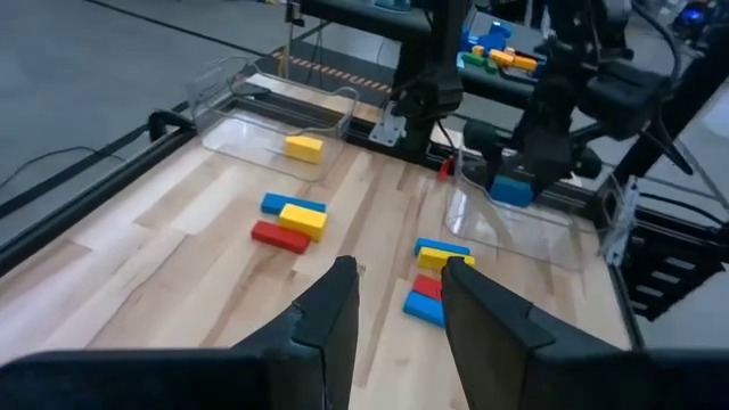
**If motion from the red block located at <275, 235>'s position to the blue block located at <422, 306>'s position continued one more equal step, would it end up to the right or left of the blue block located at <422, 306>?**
right

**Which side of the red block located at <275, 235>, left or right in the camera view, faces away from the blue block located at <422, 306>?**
left

